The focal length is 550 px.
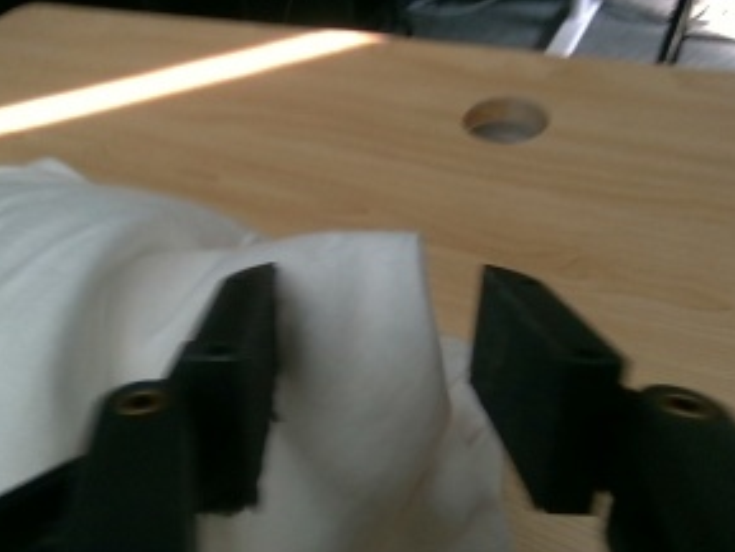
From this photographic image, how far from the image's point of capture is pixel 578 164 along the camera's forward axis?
11.99 inches

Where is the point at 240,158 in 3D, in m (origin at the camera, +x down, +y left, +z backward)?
(-0.072, 0.079, -0.339)

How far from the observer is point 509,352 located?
89 millimetres

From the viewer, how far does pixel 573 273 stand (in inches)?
9.94

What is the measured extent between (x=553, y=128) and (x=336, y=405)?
0.27m

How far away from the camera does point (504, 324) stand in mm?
92

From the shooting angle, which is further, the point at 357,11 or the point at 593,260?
the point at 357,11

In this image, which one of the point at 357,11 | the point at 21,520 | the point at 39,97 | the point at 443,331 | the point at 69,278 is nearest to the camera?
the point at 21,520

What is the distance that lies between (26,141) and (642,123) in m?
0.40

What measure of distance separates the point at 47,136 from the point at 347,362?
36.9cm

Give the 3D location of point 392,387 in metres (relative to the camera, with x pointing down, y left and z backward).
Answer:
(0.023, -0.005, -0.116)

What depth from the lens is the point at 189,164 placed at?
0.34 meters

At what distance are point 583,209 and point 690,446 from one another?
0.23m

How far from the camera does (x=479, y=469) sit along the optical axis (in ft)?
0.55

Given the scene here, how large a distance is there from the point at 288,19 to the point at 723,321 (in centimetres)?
155.6

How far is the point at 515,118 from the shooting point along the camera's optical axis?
342mm

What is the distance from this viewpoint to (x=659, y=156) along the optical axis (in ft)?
0.99

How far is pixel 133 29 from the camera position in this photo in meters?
0.49

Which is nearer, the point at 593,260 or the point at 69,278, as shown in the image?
the point at 69,278

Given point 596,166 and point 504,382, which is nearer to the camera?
point 504,382

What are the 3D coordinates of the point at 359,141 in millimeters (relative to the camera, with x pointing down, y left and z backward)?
(-82, 5, -339)

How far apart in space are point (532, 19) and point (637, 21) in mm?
296

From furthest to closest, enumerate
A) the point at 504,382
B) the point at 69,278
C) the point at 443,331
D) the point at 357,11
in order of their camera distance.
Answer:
the point at 357,11 → the point at 443,331 → the point at 69,278 → the point at 504,382
